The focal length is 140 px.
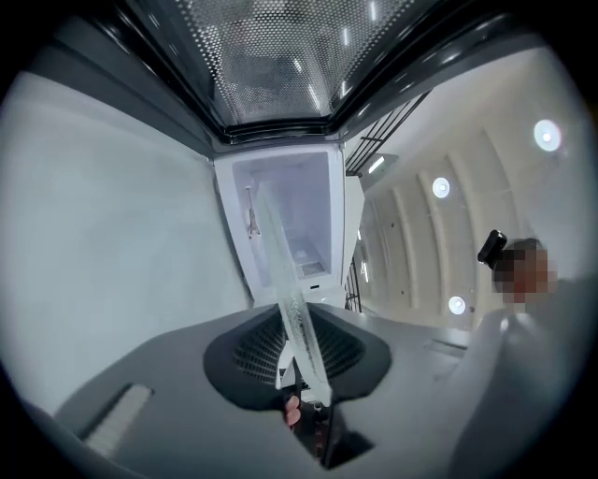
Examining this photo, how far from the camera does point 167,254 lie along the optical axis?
121mm

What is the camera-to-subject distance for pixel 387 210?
547.2 cm

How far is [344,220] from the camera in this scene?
0.29 metres

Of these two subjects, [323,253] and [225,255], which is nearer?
[225,255]

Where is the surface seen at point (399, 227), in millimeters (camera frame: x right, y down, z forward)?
(4200, -456, 5015)

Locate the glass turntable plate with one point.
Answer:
(285,282)

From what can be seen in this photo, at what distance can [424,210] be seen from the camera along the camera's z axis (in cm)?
395.3

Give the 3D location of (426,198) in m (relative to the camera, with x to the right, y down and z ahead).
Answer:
(4.565, -1.410, 3.832)

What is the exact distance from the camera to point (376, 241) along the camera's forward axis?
6.16m

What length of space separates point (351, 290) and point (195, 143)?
6.40 metres

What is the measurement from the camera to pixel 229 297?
10.11 inches

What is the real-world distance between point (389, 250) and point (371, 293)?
8.109 ft

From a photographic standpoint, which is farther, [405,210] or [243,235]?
[405,210]

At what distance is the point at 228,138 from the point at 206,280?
0.21 metres

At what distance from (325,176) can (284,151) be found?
0.09 meters

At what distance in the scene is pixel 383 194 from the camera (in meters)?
5.57

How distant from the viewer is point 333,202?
0.912ft

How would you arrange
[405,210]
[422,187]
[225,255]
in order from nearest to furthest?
[225,255]
[422,187]
[405,210]
